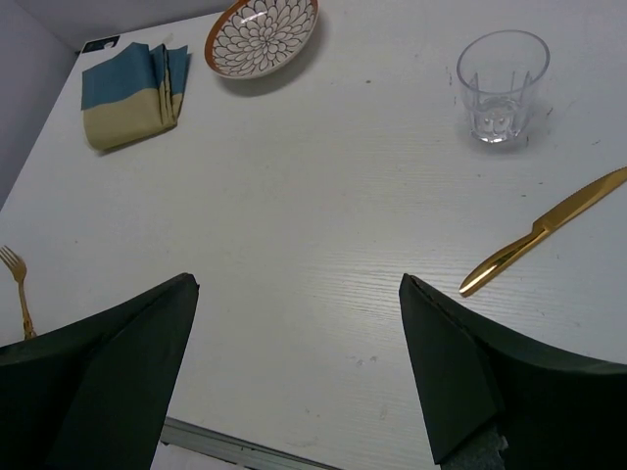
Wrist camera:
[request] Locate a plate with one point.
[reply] (260,34)
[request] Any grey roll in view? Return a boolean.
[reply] false
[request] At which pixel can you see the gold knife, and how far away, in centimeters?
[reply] (544,235), 38.2 centimetres
